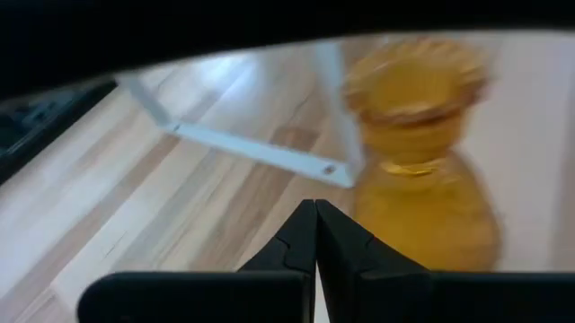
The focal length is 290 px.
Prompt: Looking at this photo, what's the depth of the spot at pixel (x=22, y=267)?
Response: 0.233 m.

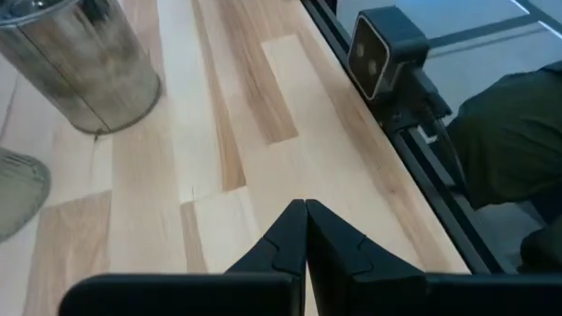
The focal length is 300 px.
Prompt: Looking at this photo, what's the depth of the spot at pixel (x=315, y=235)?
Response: 0.083 m.

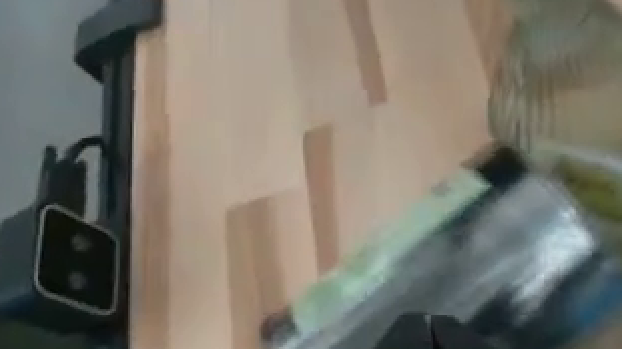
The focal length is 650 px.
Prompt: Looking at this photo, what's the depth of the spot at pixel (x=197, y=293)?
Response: 0.293 m.

